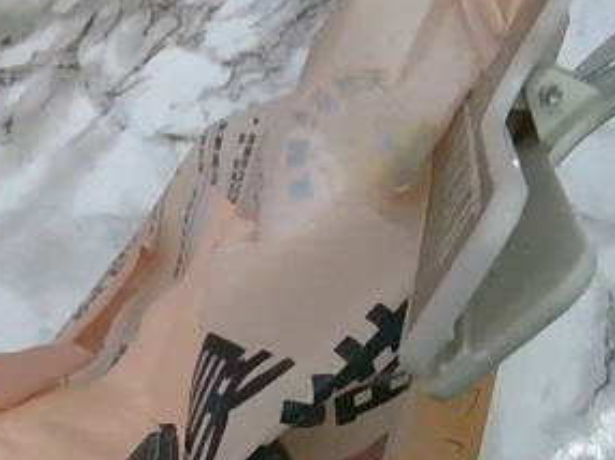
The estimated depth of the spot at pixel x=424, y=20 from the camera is 163 mm.
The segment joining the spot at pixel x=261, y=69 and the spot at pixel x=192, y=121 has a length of 36 mm.
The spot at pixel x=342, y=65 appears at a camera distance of 168 mm.
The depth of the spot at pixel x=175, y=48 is 348 mm.
